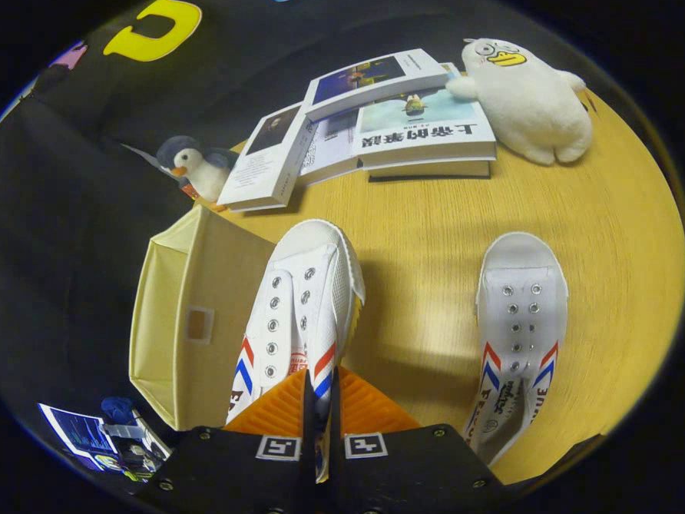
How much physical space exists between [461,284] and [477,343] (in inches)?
2.87

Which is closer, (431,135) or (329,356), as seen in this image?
(329,356)

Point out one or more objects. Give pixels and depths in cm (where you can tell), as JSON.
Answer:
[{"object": "white canvas shoe", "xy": [300, 305], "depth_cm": 14.3}, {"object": "small penguin toy", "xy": [196, 167], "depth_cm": 44.2}, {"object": "white plush duck", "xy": [526, 97]}, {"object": "wooden table", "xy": [422, 236], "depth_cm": 29.2}, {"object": "cream storage box", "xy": [184, 320], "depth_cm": 19.2}]

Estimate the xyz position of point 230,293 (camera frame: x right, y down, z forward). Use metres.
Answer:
(-0.118, 0.043, 0.247)

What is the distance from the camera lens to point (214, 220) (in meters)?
0.239

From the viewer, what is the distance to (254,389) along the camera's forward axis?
13.0 centimetres

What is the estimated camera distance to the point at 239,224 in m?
0.513

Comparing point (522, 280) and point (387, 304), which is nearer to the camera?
point (522, 280)

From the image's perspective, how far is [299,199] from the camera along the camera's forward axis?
17.11 inches

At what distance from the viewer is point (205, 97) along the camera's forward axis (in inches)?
21.17

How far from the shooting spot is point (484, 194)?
267 millimetres

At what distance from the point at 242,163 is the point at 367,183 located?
0.275 meters

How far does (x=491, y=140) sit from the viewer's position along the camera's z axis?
0.659 feet

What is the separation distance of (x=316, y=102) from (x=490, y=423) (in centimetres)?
51.7

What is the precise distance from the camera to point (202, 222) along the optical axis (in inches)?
8.84

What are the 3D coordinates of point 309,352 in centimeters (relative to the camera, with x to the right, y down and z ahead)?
(-1.6, 5.7, 12.1)

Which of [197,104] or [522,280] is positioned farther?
[197,104]

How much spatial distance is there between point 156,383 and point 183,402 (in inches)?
6.52
